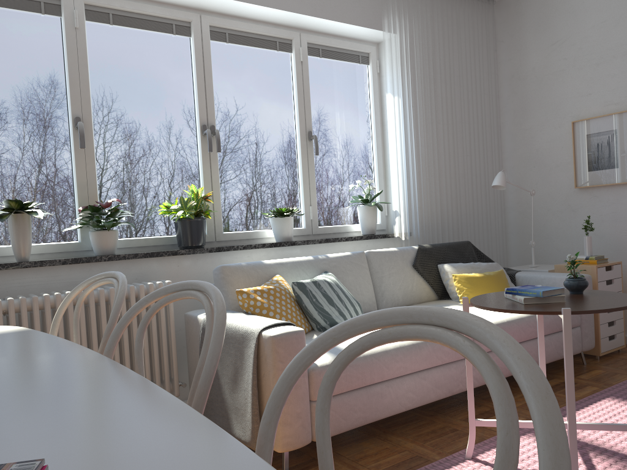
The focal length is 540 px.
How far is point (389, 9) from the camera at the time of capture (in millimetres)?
3975

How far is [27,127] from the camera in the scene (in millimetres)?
2922

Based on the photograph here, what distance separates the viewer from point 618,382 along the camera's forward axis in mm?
3171

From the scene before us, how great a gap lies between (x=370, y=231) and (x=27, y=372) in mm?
3183

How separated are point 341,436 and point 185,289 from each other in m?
1.76

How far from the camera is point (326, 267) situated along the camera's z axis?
3.29 metres

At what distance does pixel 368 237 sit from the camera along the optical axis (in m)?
3.91

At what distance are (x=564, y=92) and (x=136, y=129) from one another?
10.8 feet

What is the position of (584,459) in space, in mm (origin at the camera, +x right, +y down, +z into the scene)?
(1096, 869, 2196)

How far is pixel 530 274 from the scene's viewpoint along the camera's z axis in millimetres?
3770

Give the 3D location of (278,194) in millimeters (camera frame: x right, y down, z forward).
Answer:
(-243, -353, 3818)

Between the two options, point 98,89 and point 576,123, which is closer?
point 98,89

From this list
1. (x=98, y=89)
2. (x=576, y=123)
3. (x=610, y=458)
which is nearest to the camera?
(x=610, y=458)

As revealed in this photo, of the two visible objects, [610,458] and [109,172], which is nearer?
[610,458]

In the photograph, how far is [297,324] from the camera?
2.75m

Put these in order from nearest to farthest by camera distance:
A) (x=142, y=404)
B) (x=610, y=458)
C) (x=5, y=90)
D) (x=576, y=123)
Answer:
(x=142, y=404) → (x=610, y=458) → (x=5, y=90) → (x=576, y=123)

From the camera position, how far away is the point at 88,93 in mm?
3066

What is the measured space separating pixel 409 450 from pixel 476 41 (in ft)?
11.5

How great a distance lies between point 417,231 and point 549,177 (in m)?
1.30

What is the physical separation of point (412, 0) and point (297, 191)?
1702mm

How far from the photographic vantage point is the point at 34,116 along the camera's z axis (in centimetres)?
294

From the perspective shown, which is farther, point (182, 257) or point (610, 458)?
point (182, 257)

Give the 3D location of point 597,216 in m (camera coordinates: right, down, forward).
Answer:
(2.19, -0.22, 4.19)
